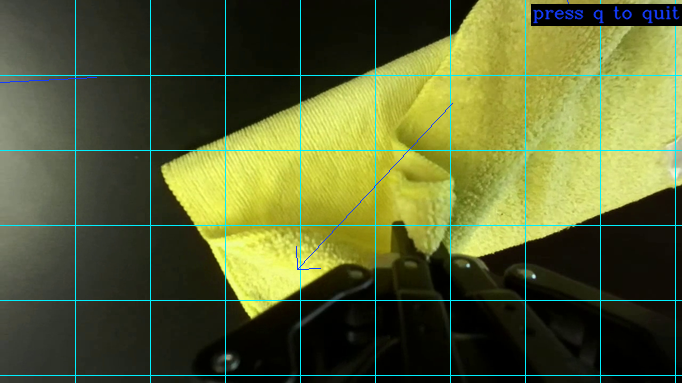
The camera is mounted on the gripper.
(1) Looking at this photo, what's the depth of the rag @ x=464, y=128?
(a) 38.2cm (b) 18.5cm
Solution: b
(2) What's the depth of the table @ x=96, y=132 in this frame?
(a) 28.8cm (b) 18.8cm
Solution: b
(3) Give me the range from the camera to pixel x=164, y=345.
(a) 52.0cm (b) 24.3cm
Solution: b
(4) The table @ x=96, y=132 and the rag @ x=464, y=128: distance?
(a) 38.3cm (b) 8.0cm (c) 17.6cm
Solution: c
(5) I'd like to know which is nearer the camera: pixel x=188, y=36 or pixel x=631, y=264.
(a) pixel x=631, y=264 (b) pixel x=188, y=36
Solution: b
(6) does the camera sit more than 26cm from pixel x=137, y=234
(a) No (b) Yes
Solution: a
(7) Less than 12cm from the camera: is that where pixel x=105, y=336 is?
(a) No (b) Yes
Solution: a
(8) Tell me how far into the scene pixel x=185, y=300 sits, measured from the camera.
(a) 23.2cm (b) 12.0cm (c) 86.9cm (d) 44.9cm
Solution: a
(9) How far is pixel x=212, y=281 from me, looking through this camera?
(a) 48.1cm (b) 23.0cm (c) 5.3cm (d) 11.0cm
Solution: b
